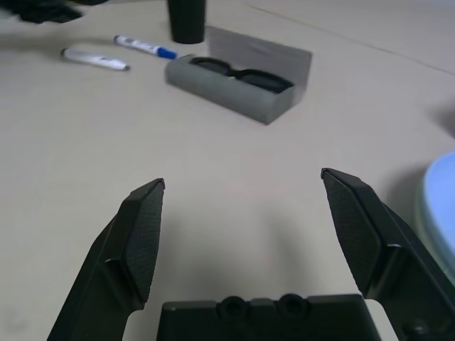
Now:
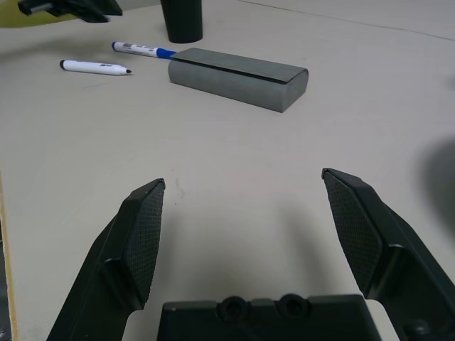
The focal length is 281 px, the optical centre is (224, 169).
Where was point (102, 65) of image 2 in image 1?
[102, 58]
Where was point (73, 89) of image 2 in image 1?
[72, 79]
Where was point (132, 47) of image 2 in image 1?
[134, 44]
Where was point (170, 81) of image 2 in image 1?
[167, 82]
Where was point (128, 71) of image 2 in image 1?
[127, 67]
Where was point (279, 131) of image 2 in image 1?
[264, 142]
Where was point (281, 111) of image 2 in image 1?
[267, 123]
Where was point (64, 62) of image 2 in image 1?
[65, 50]
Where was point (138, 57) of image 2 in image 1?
[138, 54]
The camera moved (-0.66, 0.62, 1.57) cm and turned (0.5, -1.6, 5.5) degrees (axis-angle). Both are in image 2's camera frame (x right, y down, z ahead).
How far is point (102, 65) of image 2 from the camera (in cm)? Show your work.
Same point in image 1: (102, 58)
Lens distortion: small
Without the rotation = (102, 58) rotated by (-0.5, 1.6, -5.5) degrees = (102, 74)
Shift in y = 74 − 65 = 9 px, too small to triangulate
Depth by eye ≈ 34.9 cm
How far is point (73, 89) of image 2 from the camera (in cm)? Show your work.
Same point in image 1: (72, 79)
Lens distortion: small
Without the rotation = (72, 79) rotated by (-0.5, 1.6, -5.5) degrees = (75, 97)
Shift in y = 97 − 89 = 8 px, too small to triangulate
Depth by eye ≈ 31.9 cm
